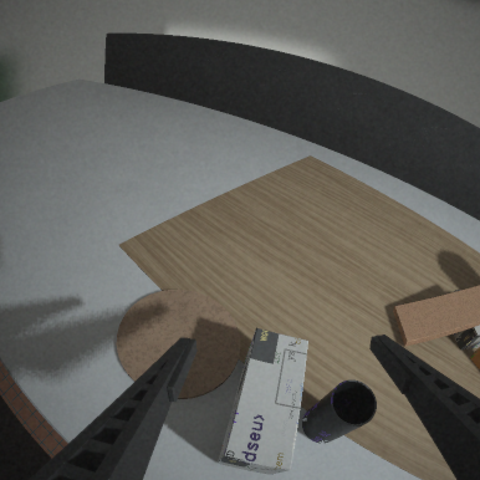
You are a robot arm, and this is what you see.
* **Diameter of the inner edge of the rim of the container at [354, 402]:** 2.8 cm
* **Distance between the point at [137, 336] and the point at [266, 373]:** 10.9 cm
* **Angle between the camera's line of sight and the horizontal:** 41 deg
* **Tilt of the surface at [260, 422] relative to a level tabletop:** 0 deg
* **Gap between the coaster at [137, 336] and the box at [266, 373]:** 0.5 cm
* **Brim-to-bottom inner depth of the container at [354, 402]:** 4.5 cm
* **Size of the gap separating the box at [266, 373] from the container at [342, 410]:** 1.6 cm
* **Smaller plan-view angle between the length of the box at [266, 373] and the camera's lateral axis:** 76 deg
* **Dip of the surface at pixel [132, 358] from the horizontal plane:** 0 deg
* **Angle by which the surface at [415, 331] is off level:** 21 deg
